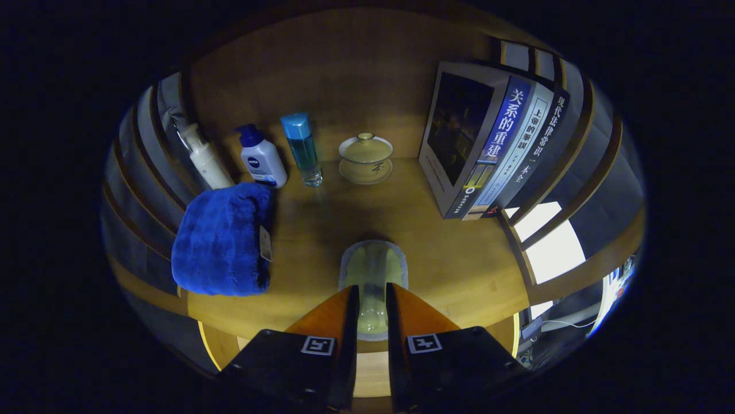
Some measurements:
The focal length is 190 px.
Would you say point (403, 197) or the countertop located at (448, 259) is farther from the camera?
Point (403, 197)
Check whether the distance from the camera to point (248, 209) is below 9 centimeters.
No
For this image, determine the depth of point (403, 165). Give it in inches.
Approx. 14.1 inches
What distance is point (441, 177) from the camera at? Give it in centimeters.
Approx. 27.2 centimeters
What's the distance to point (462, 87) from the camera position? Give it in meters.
Approx. 0.158 meters
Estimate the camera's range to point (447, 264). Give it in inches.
Approx. 9.1 inches
